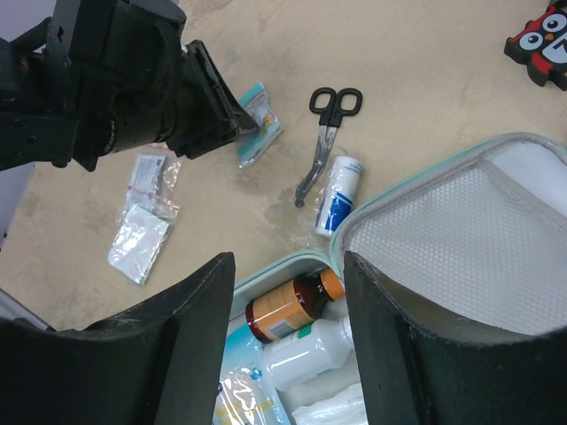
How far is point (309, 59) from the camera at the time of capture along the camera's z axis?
426mm

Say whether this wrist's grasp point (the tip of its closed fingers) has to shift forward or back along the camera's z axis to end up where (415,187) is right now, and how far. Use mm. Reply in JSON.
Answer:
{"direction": "forward", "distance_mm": 133}

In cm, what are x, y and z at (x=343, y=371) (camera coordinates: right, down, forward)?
(5.0, 14.6, 32.9)

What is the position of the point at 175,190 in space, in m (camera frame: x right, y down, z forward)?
(-0.155, -0.037, 0.470)

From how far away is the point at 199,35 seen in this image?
20.23 inches

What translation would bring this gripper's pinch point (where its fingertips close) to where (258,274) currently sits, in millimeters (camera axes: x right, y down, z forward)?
(-27, 31, 153)

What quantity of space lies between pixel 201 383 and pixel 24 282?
2.053 feet

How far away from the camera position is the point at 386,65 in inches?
15.11

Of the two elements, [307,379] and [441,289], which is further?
[307,379]

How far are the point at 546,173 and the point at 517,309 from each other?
11.8cm

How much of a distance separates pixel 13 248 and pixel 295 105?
549 millimetres

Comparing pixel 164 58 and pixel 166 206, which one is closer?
pixel 164 58

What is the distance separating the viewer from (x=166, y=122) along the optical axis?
0.292m

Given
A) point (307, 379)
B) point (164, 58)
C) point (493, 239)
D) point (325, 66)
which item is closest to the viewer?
point (164, 58)

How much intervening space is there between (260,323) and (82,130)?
21.8cm

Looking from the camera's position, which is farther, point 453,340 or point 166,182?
point 166,182

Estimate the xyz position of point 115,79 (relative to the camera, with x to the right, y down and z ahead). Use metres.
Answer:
(-0.117, -0.093, 0.231)

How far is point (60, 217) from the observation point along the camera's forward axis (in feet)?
1.837

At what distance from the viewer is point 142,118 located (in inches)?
10.56

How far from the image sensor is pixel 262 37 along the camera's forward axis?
0.464 metres

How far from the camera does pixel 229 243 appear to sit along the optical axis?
42.0 centimetres

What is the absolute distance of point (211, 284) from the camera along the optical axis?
0.351ft

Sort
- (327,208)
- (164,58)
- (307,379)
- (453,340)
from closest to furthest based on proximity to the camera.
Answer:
(453,340)
(164,58)
(307,379)
(327,208)

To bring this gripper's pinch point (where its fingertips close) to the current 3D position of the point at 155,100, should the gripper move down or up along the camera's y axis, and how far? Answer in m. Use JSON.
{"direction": "up", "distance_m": 0.108}

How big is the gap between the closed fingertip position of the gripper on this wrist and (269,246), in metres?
0.249

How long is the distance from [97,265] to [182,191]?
175mm

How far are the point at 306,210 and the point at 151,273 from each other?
0.228m
